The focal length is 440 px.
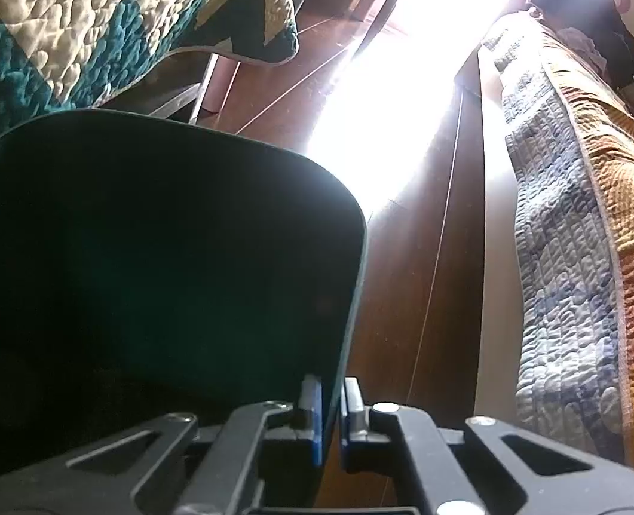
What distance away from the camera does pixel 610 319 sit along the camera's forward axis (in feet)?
0.827

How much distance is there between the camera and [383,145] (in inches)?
37.65

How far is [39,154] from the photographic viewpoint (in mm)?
189

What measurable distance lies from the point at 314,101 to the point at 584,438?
2.903 feet

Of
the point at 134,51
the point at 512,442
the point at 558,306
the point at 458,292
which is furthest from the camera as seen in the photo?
the point at 458,292

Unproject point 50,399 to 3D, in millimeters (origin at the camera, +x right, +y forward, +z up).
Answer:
(-172, 238, -88)

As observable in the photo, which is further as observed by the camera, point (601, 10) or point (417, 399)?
point (601, 10)

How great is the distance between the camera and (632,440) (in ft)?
0.579

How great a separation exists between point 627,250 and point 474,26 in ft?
4.974

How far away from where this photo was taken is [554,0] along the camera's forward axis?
39.46 inches

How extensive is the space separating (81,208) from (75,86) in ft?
0.582

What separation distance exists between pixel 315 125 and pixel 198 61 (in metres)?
0.329

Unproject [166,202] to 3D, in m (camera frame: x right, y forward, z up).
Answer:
(-0.074, 0.209, 0.028)

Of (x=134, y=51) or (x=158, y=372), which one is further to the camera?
(x=134, y=51)

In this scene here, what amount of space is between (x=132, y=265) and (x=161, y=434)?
0.556 ft

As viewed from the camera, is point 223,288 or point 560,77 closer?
point 223,288

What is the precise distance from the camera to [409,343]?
1.988 feet

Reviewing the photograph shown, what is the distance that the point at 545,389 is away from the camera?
10.15 inches

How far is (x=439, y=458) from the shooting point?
0.071 metres

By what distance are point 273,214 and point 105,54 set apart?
0.259 metres

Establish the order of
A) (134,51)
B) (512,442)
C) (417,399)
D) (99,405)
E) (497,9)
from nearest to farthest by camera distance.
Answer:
(512,442) < (99,405) < (134,51) < (417,399) < (497,9)

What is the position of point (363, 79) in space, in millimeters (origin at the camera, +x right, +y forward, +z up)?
(124, 1155, 490)

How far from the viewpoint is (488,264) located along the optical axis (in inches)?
19.87
